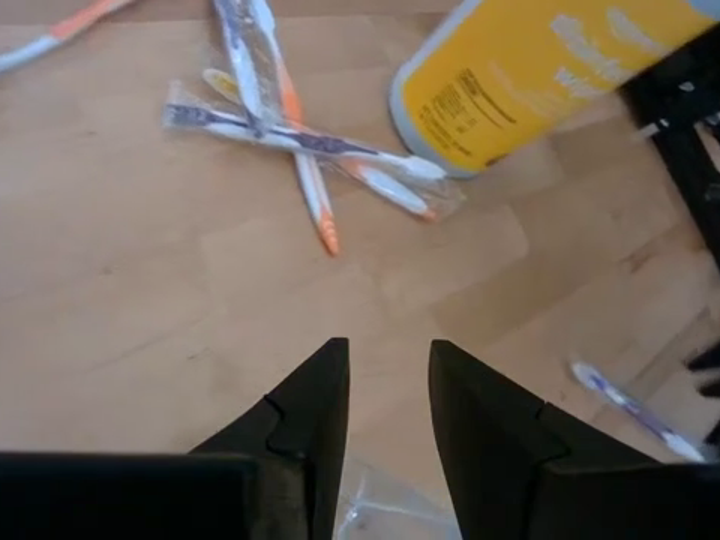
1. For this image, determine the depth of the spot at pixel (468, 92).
31.7 cm
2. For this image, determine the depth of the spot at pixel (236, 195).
28.9 cm
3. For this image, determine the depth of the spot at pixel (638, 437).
42.0 cm
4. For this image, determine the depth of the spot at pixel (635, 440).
41.7 cm
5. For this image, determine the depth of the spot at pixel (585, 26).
25.7 cm
